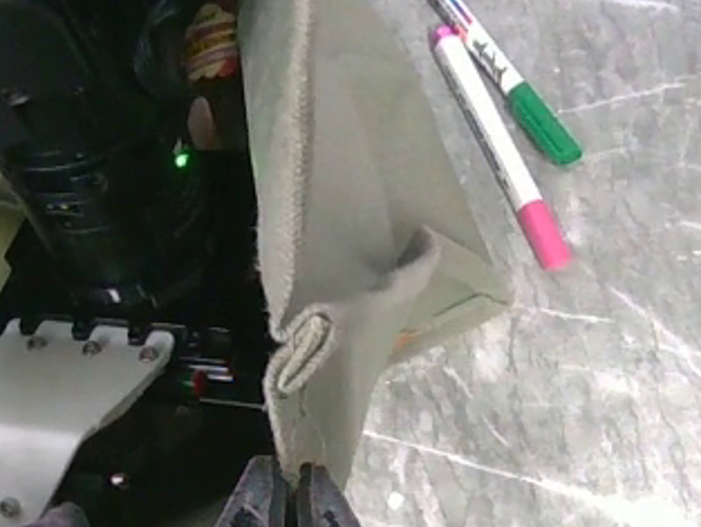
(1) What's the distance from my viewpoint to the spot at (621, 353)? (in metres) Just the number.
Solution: 0.388
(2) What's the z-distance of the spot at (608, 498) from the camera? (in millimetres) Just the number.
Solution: 380
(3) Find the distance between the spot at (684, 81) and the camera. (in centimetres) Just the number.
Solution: 39.9
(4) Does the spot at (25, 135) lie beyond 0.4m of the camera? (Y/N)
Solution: N.
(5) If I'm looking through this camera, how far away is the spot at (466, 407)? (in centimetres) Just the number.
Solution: 40.1
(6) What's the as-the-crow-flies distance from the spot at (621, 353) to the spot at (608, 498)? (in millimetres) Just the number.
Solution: 64
